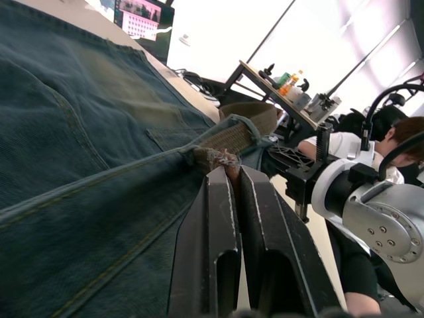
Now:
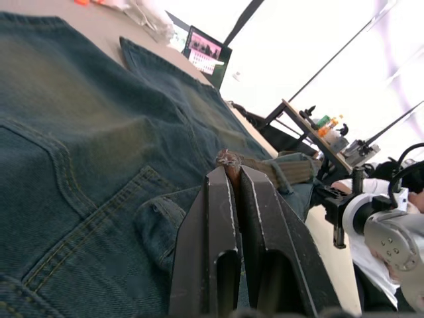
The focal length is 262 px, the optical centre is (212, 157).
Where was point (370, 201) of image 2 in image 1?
[344, 171]
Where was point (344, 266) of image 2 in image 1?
[323, 253]
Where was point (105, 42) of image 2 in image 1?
out of view
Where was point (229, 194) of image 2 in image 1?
on the gripper
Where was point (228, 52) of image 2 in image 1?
[170, 12]
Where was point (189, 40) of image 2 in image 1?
[118, 0]
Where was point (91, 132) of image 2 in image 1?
out of view
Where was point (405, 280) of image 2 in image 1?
[395, 268]
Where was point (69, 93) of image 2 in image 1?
out of view
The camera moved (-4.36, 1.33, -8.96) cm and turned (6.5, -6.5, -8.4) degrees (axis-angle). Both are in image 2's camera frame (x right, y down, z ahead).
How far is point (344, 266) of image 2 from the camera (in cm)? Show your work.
Match in image 1: (323, 253)
Lens distortion: small
Without the rotation = (323, 253) rotated by (-6.5, 6.5, 8.4) degrees = (348, 315)
Parallax in y = 315 - 266 = 49 px
Pixels from centre = 315 - 157 = 158 px
Depth = (focal length · move down - pixels from centre · move ahead) / parallax = (262 · 1.33 - 158 · (-8.96)) / 49 = (348.46 - (-1415.68)) / 49 = 1764.14 / 49 = 36.0 cm
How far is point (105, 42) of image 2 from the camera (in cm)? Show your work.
Match in image 1: out of view, so can't triangulate
Estimated depth ≈ 40.8 cm
